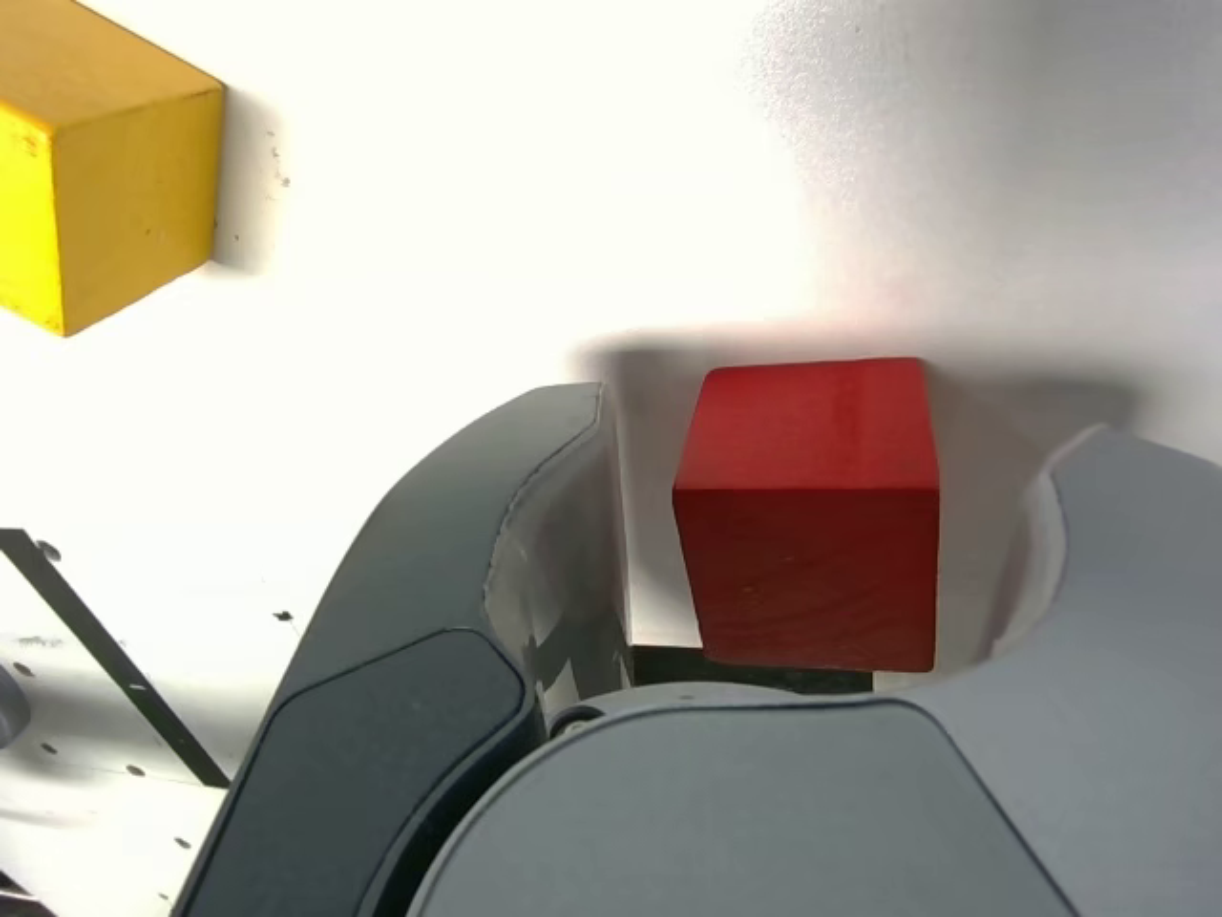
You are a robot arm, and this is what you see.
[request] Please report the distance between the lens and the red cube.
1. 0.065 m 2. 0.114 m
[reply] 2
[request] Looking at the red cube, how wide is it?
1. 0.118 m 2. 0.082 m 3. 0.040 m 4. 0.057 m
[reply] 3
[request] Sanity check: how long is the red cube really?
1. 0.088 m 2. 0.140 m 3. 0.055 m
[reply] 3
